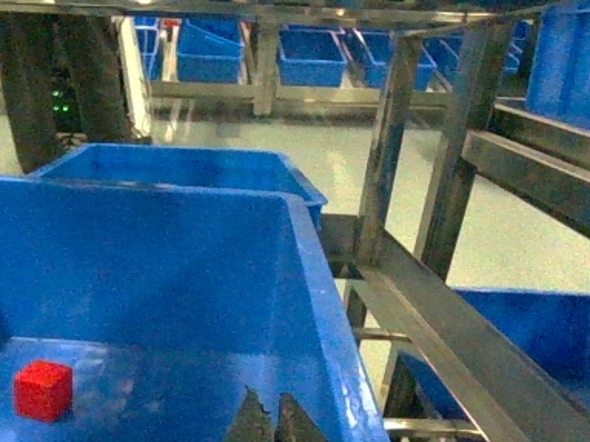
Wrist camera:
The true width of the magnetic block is 1.9 inches.
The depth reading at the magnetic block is 19.8 inches.
